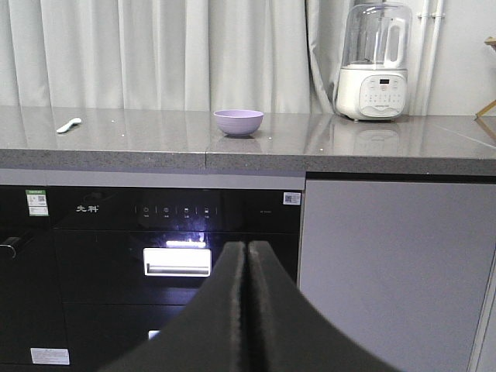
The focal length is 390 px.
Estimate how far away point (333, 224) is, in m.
0.922
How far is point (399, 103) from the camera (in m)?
1.255
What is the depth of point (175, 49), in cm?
142.3
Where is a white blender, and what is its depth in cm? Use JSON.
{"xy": [373, 75], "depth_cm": 122.4}
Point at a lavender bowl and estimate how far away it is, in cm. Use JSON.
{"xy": [236, 123], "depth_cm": 97.9}
